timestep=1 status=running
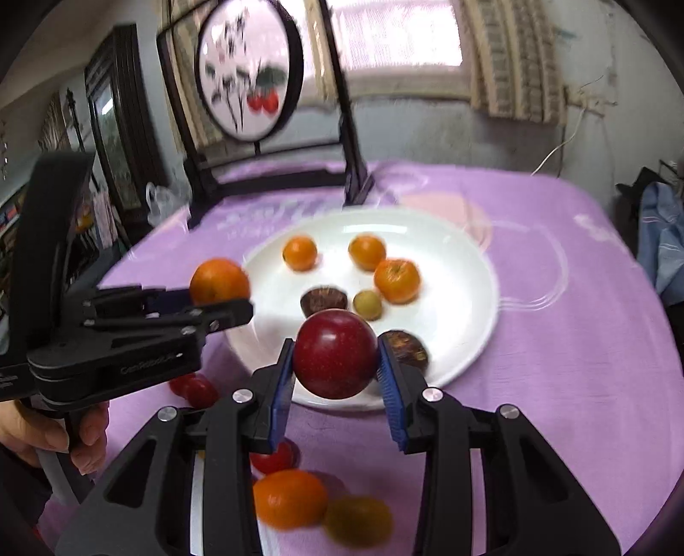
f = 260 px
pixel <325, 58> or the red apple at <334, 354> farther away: Pixel <325, 58>.
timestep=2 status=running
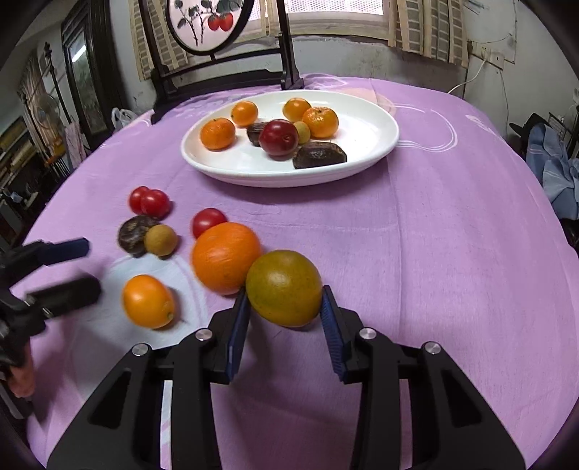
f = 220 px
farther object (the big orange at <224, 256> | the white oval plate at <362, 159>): The white oval plate.
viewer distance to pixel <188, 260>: 16 cm.
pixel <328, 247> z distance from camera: 15 cm.
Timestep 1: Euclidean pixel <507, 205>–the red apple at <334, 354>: 35 cm.
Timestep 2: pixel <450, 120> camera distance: 25 cm.
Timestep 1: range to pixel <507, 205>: 31 cm.
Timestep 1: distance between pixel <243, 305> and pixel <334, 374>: 9 cm.
